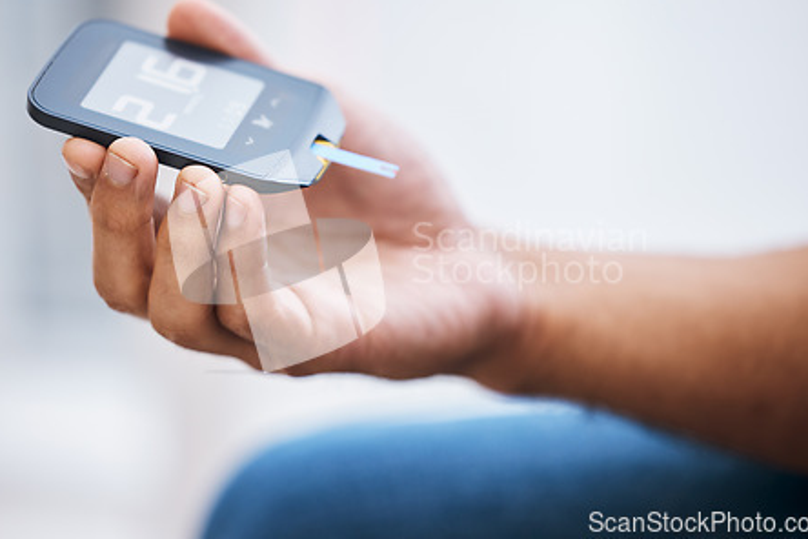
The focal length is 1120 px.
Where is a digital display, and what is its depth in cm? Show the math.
Location: (173, 95)
Edge pixels: (97, 81), (250, 108)
Size in pixels = √((250 - 97)² + (108 - 81)²) = 155 px
True size ≈ 3.9 cm
Depth = focal length · true size / size in pixels = 1120 · 3.9 / 155 = 28.2 cm
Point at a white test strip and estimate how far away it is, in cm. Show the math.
Location: (355, 161)
Edge pixels: (312, 148), (395, 172)
Size in pixels = √((395 - 312)² + (172 - 148)²) = 86 px
True size ≈ 2.3 cm
Depth = focal length · true size / size in pixels = 1120 · 2.3 / 86 = 30.0 cm
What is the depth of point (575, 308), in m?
0.328
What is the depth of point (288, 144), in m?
0.283
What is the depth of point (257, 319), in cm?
24.7
